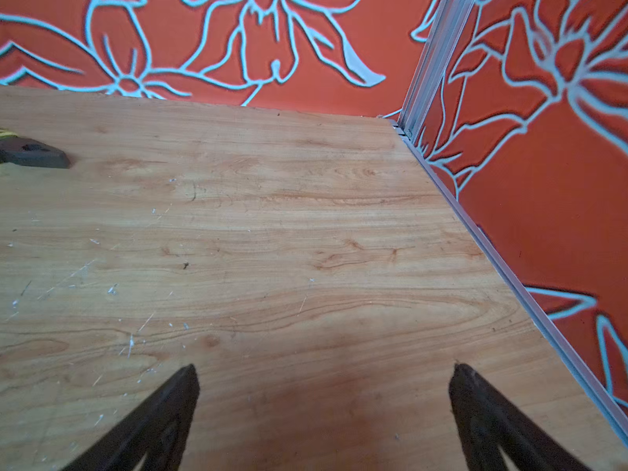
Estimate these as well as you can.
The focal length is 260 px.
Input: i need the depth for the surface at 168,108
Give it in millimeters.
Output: Looks like 363 mm.
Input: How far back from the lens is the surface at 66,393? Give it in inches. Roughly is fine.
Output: 6 in, roughly.
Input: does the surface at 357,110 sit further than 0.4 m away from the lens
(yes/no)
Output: yes
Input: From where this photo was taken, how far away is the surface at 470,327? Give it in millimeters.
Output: Somewhere near 211 mm.
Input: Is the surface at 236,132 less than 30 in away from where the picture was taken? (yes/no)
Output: yes
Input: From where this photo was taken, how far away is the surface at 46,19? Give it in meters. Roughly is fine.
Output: I'd say 0.33 m.
